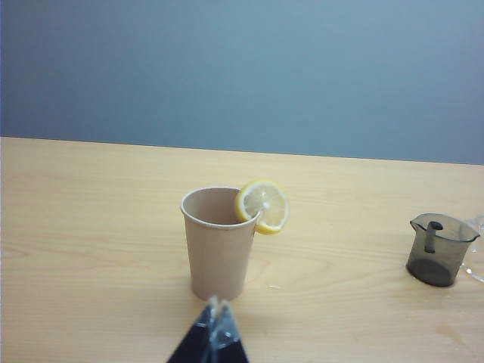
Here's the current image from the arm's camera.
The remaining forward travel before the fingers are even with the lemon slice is 20 cm.
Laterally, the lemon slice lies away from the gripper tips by 2 cm to the right.
